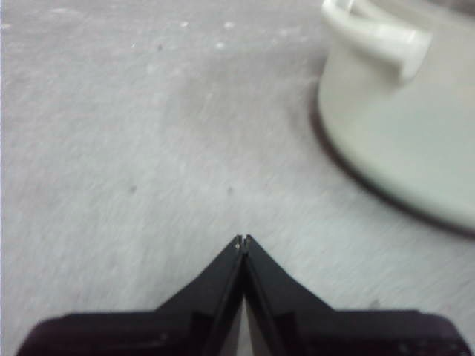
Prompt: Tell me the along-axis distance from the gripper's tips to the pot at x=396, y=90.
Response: 10 centimeters.

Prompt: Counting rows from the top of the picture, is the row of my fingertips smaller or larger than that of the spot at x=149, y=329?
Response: Smaller.

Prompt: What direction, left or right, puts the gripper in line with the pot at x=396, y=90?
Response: Right.

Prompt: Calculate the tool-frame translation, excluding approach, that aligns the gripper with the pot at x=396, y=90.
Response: Right 9 centimeters, up 5 centimeters.

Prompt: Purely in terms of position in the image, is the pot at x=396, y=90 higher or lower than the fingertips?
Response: Higher.

